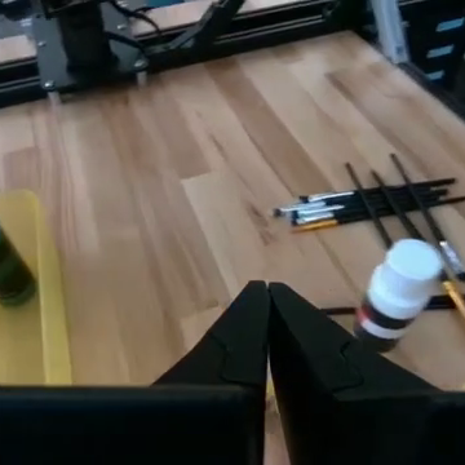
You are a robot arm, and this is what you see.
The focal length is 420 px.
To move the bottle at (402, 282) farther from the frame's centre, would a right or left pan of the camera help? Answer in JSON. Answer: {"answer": "left"}
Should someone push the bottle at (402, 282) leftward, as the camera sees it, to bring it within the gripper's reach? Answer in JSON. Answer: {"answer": "yes"}
